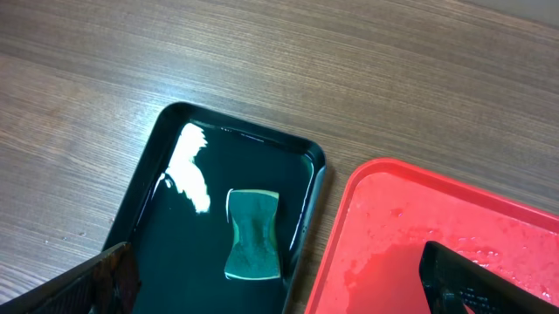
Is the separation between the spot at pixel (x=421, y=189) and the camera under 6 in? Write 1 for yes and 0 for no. 0
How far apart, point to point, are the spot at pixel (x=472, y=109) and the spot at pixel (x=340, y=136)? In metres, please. Roughly 0.17 m
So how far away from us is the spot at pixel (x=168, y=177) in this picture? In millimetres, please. Roughly 326 mm
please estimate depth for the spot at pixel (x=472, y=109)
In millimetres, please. Roughly 349 mm
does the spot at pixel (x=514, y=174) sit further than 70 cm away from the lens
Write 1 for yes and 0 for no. 0
